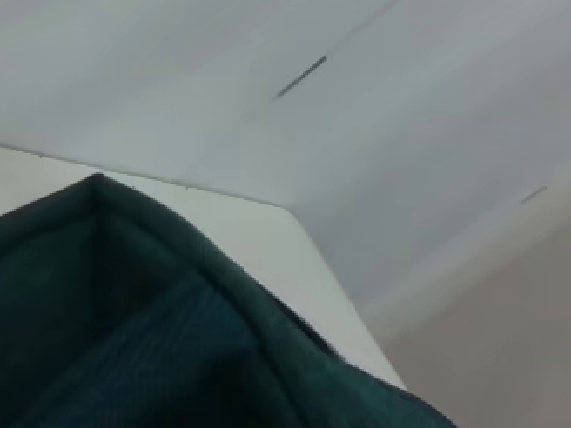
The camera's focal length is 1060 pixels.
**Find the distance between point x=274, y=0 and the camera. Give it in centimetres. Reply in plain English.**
Looks like 61.0 cm.

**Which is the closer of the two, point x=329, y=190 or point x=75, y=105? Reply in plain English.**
The closer one is point x=75, y=105.

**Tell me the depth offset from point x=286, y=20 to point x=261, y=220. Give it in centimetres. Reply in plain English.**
Point x=261, y=220 is farther by 25.1 cm.

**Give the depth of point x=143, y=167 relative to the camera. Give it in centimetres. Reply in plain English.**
Somewhere near 72.0 cm.

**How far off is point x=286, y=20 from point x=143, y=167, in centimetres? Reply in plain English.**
Looks like 15.3 cm.

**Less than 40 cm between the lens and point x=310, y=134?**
Nope.

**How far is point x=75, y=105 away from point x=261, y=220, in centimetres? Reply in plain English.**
Estimated: 32.0 cm.

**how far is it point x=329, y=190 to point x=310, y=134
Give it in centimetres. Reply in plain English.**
approx 15.4 cm

